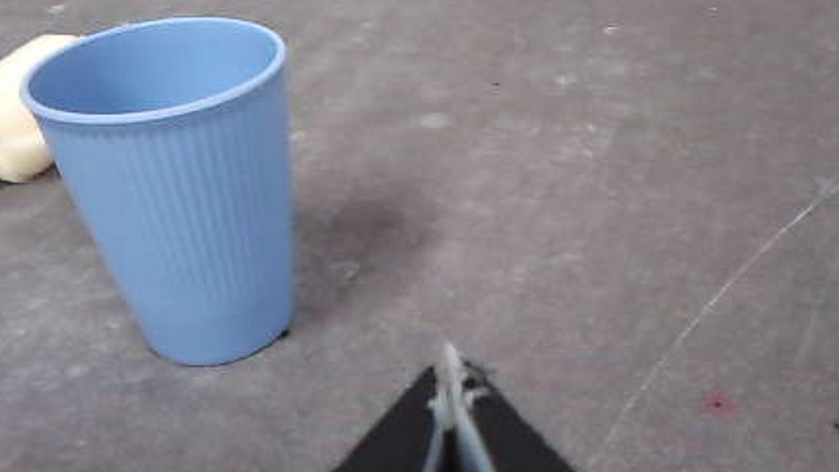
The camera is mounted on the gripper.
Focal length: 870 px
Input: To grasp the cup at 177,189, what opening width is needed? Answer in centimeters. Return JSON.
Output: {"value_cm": 6.9}
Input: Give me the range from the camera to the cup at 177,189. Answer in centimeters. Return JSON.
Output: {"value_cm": 26.9}
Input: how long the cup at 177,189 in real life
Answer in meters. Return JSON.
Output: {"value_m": 0.122}
